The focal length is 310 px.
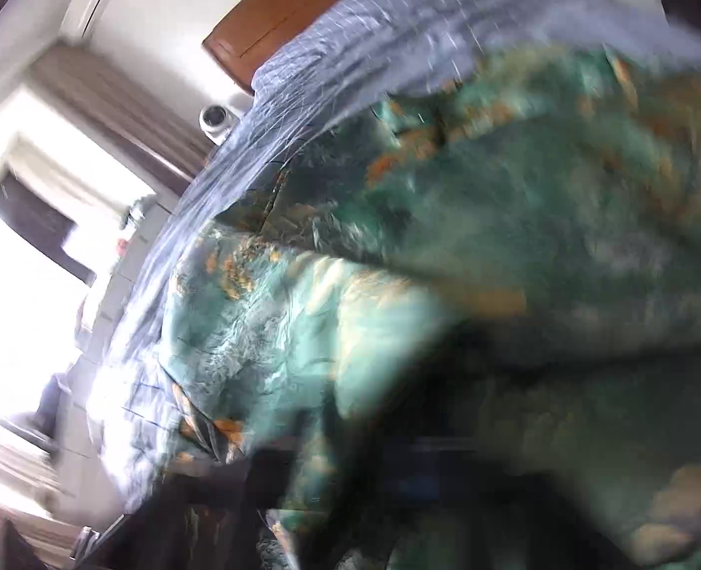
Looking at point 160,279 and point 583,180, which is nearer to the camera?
point 583,180

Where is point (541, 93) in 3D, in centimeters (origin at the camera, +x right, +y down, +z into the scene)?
(13.5, -13.9, 15.3)

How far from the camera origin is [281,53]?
3.639 ft

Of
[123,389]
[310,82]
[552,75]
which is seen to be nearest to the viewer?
[552,75]

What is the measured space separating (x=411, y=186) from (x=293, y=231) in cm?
10.3

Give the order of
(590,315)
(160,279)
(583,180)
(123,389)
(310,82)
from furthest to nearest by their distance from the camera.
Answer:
(310,82)
(160,279)
(123,389)
(583,180)
(590,315)

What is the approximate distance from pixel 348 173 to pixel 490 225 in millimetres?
144

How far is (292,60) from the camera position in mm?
1054

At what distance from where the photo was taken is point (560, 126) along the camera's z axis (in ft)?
0.434

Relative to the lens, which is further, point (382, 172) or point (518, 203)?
point (382, 172)

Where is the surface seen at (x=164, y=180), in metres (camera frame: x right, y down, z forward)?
(-1.353, -0.777, 1.822)

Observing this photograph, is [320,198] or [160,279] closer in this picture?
[320,198]

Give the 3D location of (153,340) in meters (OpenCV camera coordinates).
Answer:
(-0.300, 0.080, 0.387)

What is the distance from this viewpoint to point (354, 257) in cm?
18.6

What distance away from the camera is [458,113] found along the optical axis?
20.4 centimetres

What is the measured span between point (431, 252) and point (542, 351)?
75 millimetres

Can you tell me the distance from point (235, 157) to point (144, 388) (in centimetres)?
57.5

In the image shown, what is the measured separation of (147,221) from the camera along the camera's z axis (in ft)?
5.613

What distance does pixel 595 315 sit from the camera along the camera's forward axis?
0.084 meters

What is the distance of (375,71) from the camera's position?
473 mm

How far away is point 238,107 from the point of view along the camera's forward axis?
68.21 inches

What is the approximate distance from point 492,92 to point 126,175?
2.316m

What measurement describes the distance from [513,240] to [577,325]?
5.0 cm
